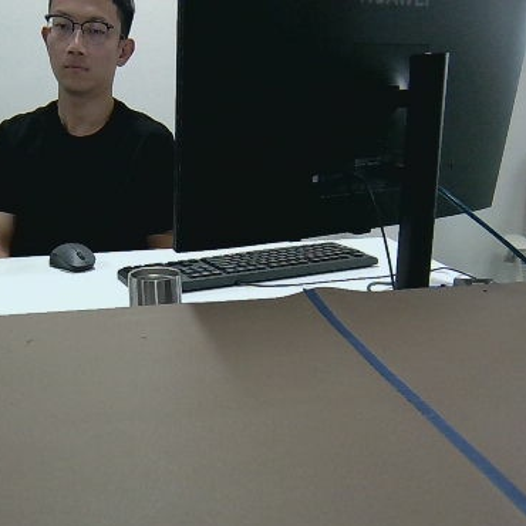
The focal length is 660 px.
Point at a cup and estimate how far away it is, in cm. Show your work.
Location: (154, 285)
Opposite edges: (128, 285), (181, 285)
Apparent span = 181 - 128 = 53 px
Real span ≈ 5.6 cm
Depth = focal length * real span / apparent span = 660 * 5.6 / 53 = 69.7 cm
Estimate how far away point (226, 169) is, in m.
0.71
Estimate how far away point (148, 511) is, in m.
0.34
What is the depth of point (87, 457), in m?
0.39
